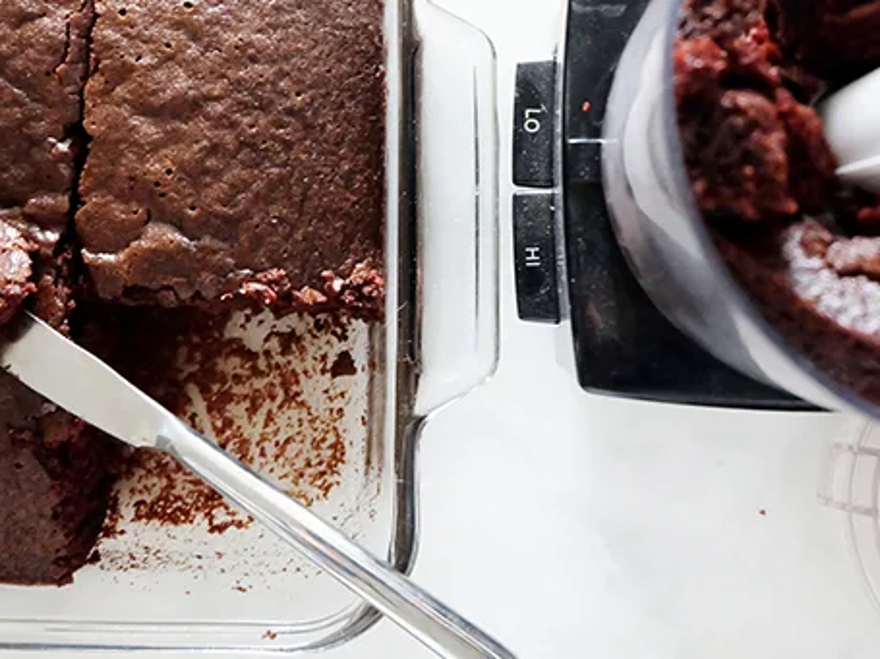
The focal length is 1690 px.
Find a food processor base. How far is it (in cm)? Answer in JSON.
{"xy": [579, 213], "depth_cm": 44.5}
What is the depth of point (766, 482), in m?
0.54
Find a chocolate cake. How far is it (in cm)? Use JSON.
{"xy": [236, 91], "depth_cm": 49.6}
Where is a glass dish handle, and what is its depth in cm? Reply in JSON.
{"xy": [455, 207], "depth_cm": 51.0}
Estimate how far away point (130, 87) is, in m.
0.50
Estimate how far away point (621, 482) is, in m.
0.54
